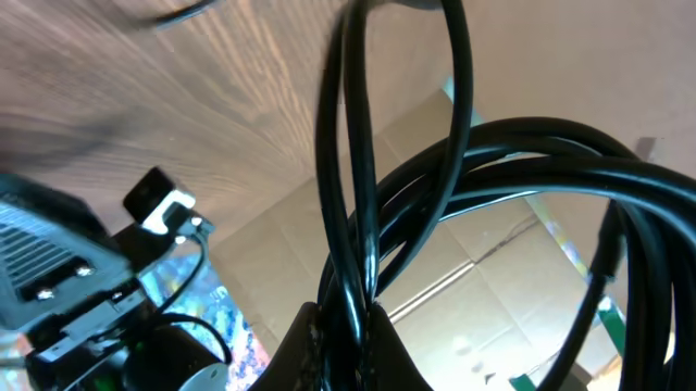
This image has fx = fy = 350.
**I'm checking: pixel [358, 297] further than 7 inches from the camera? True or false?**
False

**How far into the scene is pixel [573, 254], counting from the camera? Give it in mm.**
960

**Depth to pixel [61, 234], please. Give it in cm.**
20.4

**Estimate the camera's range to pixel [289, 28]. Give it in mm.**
324

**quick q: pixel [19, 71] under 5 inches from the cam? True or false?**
False

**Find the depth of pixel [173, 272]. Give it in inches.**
39.7

